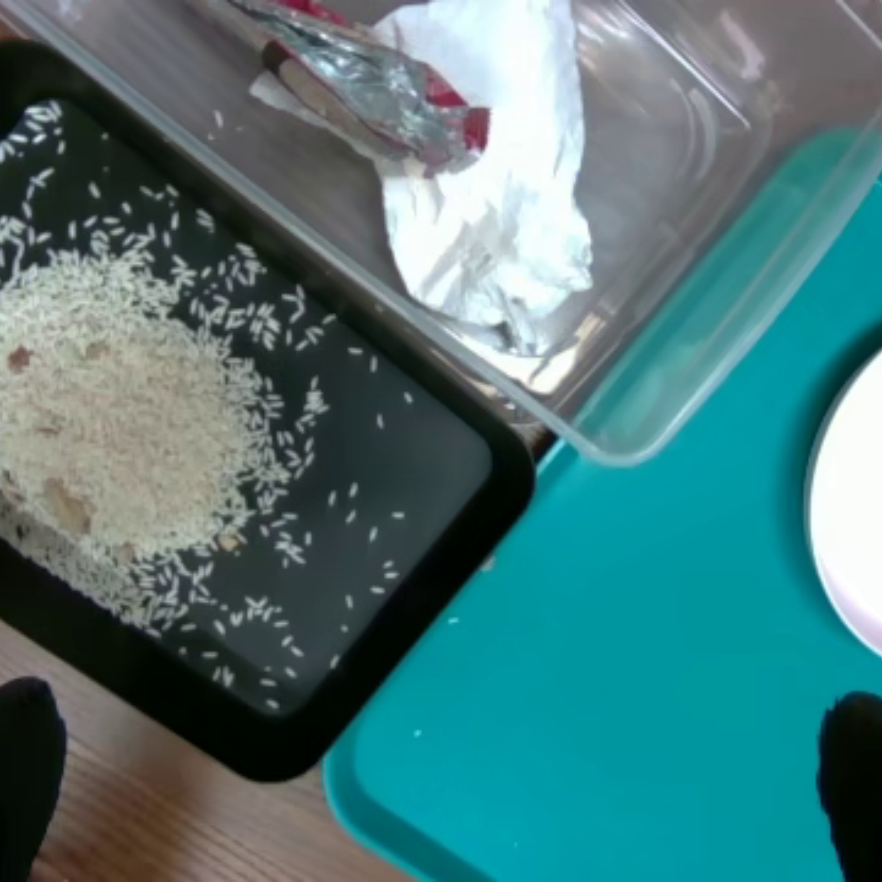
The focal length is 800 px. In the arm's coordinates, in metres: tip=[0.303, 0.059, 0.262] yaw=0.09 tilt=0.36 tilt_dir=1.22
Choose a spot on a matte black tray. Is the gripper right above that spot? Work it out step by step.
Matte black tray: pixel (403, 456)
Where the gripper would land: (348, 441)
Error right in the image: about 0.023 m
Error up in the image: about -0.007 m
Image right, in the arm's axes = (cos(yaw), sin(yaw)) = (cos(0.09), sin(0.09)) = (0.996, 0.090)
Image up, in the arm's axes = (-sin(yaw), cos(yaw)) = (-0.090, 0.996)
Move = error right * image right + error up * image up = 0.023 * (0.996, 0.090) + (-0.007) * (-0.090, 0.996) = (0.024, -0.005) m
Target = tip + move = (0.303, 0.059) + (0.024, -0.005) = (0.327, 0.054) m
Length of the move = sqrt(0.024^2 + (-0.005)^2) = 0.025 m
Lined up (within 0.02 m)? 0.025 >= 0.02, so no
